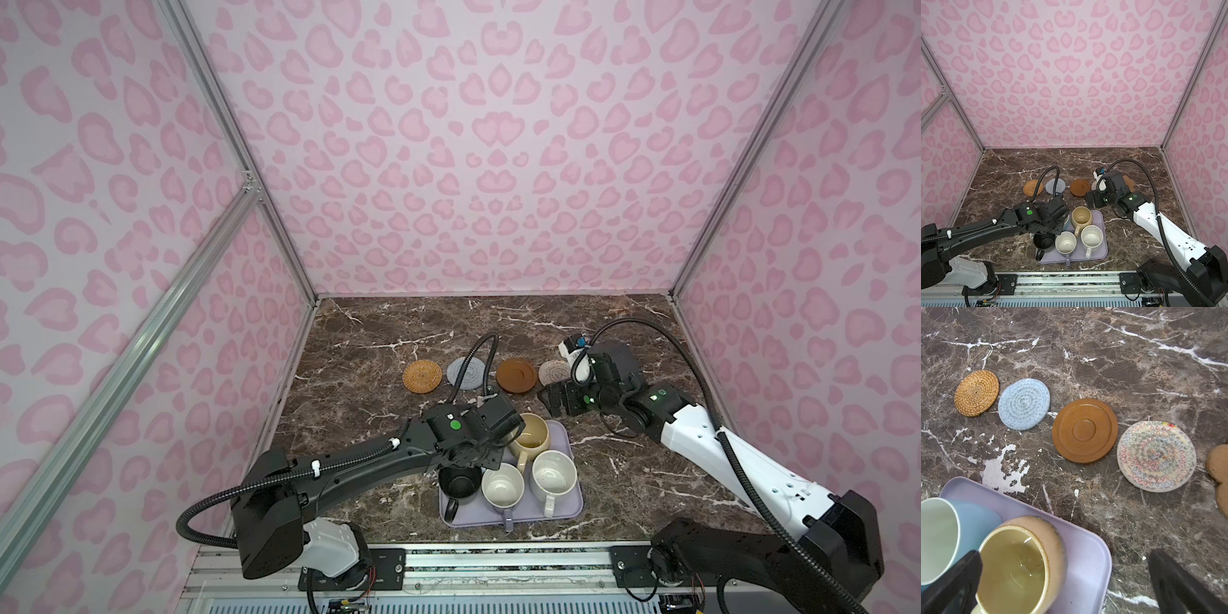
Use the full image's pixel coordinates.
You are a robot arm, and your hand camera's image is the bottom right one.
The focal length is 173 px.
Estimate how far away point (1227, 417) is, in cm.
25.4
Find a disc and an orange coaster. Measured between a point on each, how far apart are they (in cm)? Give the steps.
Disc: pixel (1084, 430), depth ≈ 29.0 cm
Orange coaster: pixel (976, 393), depth ≈ 36.9 cm
Difference across the image ≈ 23.8 cm
Depth difference = 36.9 - 29.0 = 7.9 cm
Total distance = √(difference across the image² + depth difference²) = √(23.8² + 7.9²) = 25.1 cm
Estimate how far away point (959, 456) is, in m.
0.341
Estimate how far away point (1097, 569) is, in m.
0.234
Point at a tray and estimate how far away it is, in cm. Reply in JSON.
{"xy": [1086, 559], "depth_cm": 24.1}
